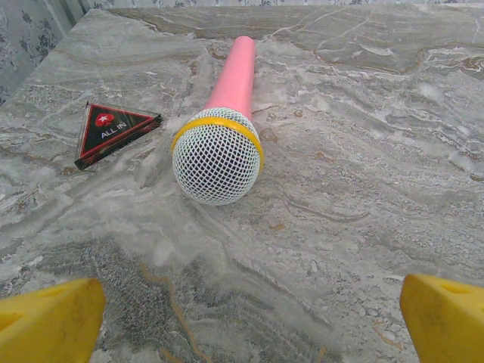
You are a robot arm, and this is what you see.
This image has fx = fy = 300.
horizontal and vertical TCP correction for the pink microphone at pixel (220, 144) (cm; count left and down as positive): 2, -2
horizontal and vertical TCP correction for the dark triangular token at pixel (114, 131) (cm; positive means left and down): 10, -1
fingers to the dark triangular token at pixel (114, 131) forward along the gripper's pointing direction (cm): 14
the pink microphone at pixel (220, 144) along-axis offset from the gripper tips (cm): 8
